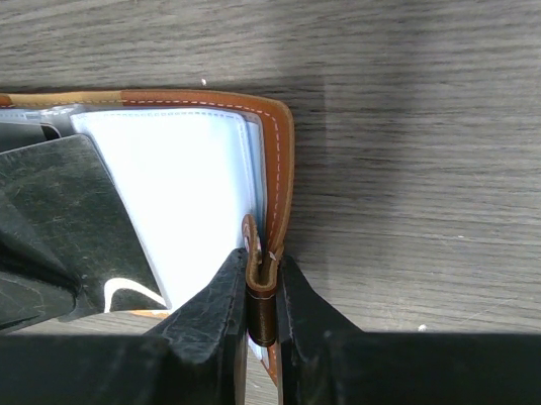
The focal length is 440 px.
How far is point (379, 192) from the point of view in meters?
0.126

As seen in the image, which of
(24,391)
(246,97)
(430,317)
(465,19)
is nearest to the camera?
(24,391)

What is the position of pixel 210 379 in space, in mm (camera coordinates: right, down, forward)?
(-8, 24, 59)

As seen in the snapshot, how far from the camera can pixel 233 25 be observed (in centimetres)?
11.3

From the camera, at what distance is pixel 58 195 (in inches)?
5.93

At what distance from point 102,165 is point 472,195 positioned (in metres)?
0.114

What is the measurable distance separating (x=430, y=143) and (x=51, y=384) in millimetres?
104

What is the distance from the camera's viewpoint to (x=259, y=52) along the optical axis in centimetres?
11.5

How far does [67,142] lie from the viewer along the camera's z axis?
140 mm

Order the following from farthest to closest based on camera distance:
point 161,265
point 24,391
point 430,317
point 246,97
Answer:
point 161,265 > point 430,317 > point 246,97 > point 24,391

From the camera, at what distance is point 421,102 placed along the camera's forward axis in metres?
0.109

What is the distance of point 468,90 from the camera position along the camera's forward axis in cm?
10.4

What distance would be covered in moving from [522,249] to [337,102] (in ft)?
0.218

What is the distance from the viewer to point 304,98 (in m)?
0.118

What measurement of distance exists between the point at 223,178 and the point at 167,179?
0.021m

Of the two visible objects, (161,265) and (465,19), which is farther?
(161,265)

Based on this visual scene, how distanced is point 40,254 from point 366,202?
0.123 metres

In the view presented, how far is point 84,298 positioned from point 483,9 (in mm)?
176

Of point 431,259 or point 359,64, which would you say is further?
point 431,259

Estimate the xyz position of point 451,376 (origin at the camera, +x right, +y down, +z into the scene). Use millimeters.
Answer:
(14, 13, 33)

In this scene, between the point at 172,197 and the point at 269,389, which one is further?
the point at 269,389

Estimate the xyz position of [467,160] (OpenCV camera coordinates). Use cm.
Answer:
(5.1, -1.1, 11.3)

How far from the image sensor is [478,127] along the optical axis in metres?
0.107
